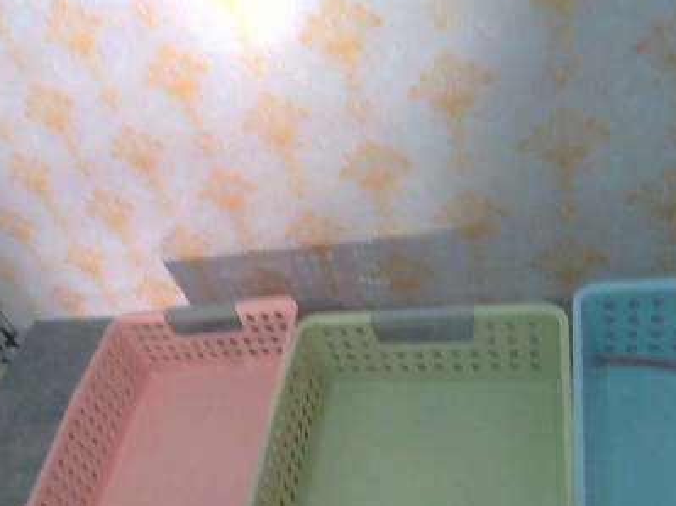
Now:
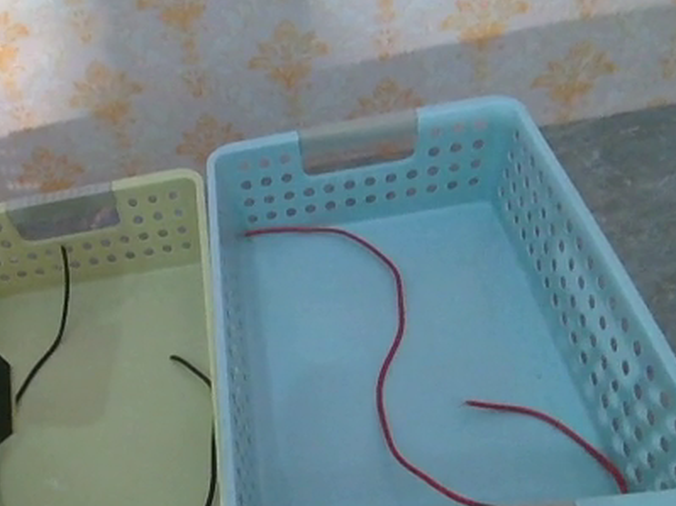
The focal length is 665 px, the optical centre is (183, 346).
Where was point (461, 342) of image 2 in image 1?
out of view
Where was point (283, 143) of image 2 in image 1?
[660, 287]
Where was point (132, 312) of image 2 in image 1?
[473, 420]
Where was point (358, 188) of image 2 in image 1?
out of view
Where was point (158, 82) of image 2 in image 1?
[525, 208]
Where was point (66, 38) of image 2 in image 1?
[444, 170]
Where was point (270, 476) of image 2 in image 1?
out of view
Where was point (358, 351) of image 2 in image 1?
out of view
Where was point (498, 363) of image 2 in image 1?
out of view
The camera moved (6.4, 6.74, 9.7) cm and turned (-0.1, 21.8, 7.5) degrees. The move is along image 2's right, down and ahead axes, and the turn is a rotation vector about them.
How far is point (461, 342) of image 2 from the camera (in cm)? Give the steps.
Match in image 1: out of view, so can't triangulate
Depth ≈ 42.1 cm
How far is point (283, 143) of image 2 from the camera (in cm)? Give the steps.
Match in image 1: (660, 287)
Lens distortion: small
With the camera's turn undone = (660, 287) rotated by (0.1, -21.8, -7.5) degrees = (338, 259)
Shift in y = 259 − 143 = 116 px
Pixels from centre = 259 − 346 = -87 px
Depth = (focal length × move down − pixels from centre × move ahead) / shift = (665 × 6.74 − (-87) × 9.7) / 116 = (4482.1 − (-843.9)) / 116 = 5326 / 116 = 45.9 cm
